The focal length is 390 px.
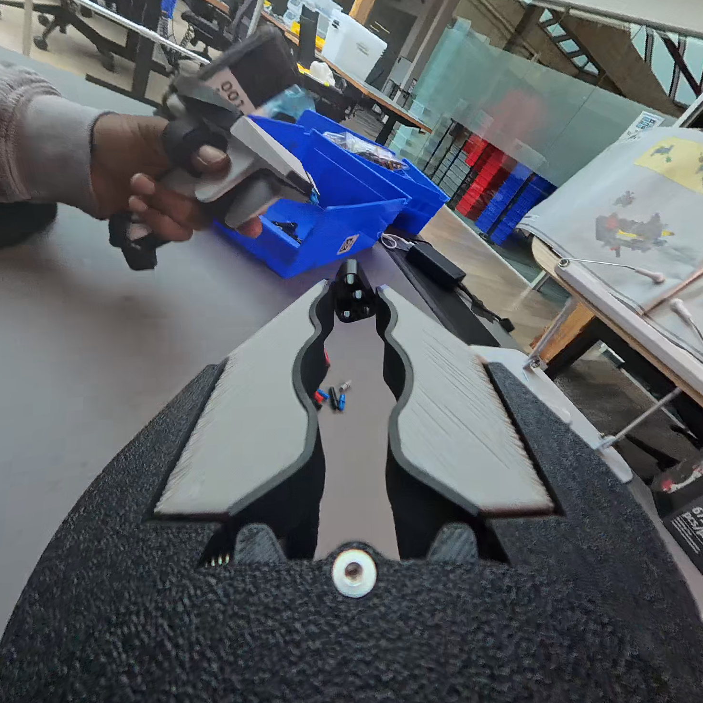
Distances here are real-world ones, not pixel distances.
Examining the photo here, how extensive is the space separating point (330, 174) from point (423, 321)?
1.991 feet

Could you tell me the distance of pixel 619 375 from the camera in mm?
3300

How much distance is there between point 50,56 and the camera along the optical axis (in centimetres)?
227.1

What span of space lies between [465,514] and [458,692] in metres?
0.024

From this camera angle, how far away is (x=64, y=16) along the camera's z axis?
237.4 cm

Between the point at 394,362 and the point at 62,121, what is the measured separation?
308 mm

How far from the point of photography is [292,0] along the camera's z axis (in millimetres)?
4454

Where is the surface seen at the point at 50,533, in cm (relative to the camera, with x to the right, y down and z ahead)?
(-13.7, 8.2, 18.6)

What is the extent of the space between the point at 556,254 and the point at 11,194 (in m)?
0.544

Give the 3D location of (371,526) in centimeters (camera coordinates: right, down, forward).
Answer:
(1.5, 11.6, 26.9)

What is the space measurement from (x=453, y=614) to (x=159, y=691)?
0.034 metres

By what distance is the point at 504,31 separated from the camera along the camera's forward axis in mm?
4592

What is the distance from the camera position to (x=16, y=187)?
27.4 cm

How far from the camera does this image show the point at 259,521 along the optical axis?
0.221ft

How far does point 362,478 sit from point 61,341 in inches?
8.86

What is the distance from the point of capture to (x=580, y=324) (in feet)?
7.883

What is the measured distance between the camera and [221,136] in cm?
24.7

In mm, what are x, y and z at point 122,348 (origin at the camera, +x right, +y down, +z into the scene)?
(-159, -4, 274)
